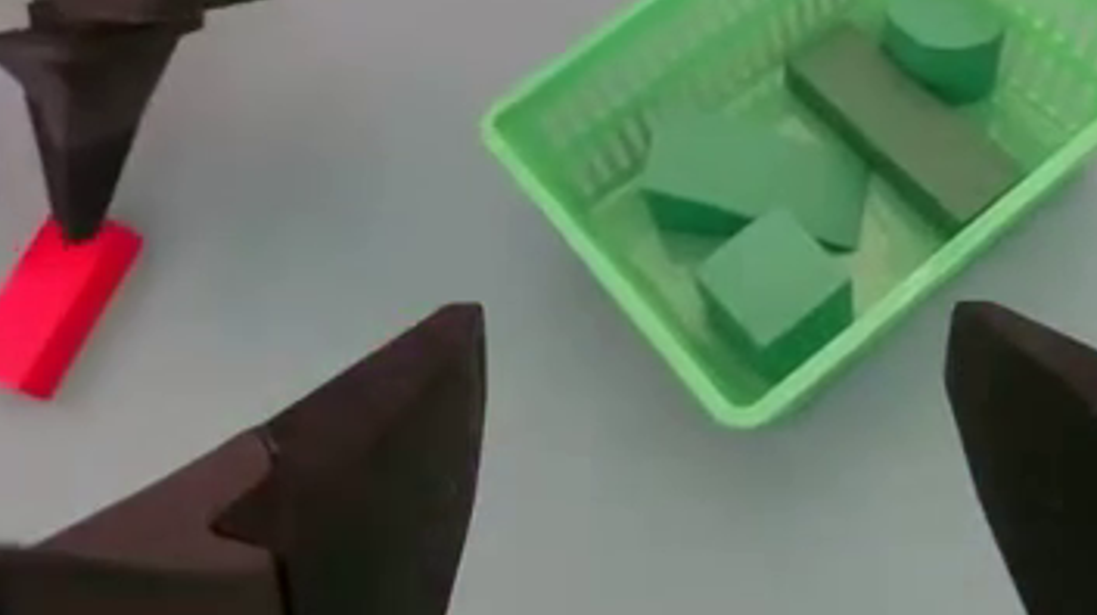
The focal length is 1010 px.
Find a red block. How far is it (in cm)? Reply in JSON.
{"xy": [38, 321], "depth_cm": 31.7}
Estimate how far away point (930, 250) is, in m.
0.282
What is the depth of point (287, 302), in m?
0.318
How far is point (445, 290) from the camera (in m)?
0.309
